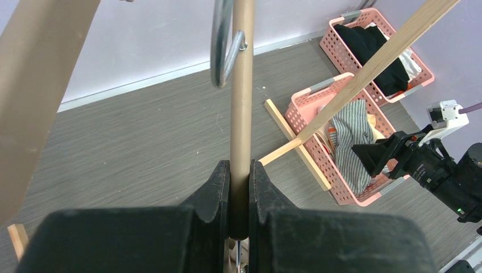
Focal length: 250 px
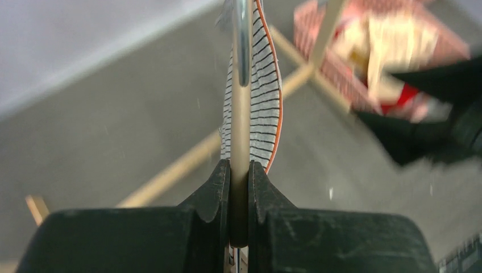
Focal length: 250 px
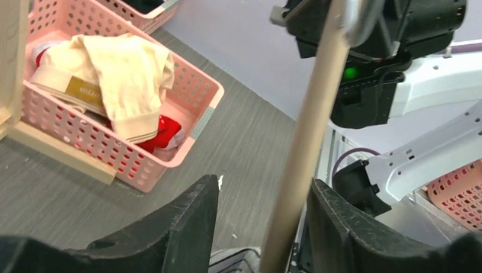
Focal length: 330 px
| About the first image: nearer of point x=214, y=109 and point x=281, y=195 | point x=281, y=195 |
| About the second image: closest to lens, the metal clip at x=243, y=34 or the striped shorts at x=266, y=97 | the metal clip |
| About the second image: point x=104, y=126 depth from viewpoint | 20 inches |
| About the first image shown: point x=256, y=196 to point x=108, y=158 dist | 21 inches |
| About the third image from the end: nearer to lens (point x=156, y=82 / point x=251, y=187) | point x=251, y=187 |
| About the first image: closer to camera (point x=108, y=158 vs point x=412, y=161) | point x=412, y=161 |
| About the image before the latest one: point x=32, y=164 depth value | 20 inches |
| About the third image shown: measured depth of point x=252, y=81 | 32 inches |
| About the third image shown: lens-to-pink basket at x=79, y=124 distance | 16 inches |
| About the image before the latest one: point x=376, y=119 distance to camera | 9 inches |
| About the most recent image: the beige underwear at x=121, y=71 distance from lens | 17 inches |
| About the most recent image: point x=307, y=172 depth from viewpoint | 5 inches |
